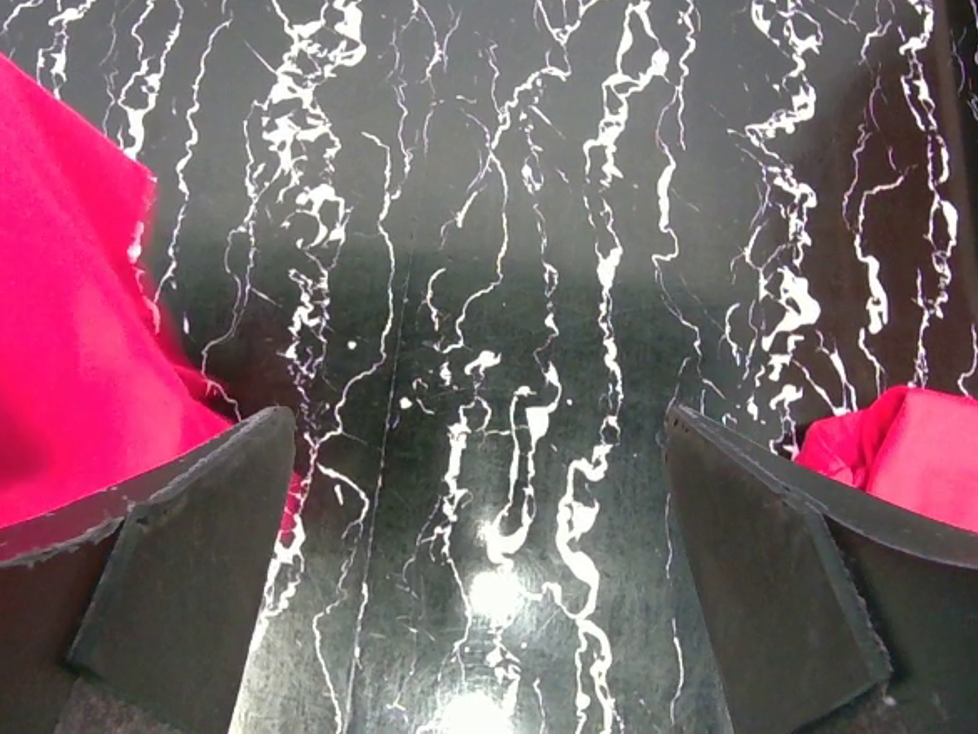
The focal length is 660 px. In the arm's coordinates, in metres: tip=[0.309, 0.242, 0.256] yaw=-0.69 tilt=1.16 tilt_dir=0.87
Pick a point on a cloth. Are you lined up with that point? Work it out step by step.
Cloth: pixel (19, 223)
Spot straight below the gripper: (473, 492)
Error right in the picture ≈ -0.148 m
Error up in the picture ≈ 0.074 m
Picture right, in the arm's axes = (cos(yaw), sin(yaw)) = (cos(-0.69), sin(-0.69)) = (0.771, -0.637)
Picture up, in the arm's axes = (-sin(yaw), cos(yaw)) = (0.637, 0.771)
Move = error right × picture right + error up × picture up = -0.148 × (0.771, -0.637) + 0.074 × (0.637, 0.771) = (-0.067, 0.151) m
Target = tip + move = (0.309, 0.242) + (-0.067, 0.151) = (0.242, 0.393) m
Length of the move = √((-0.067)² + 0.151²) = 0.165 m
Lined up (within 0.02 m)? 0.165 ≥ 0.02, so no
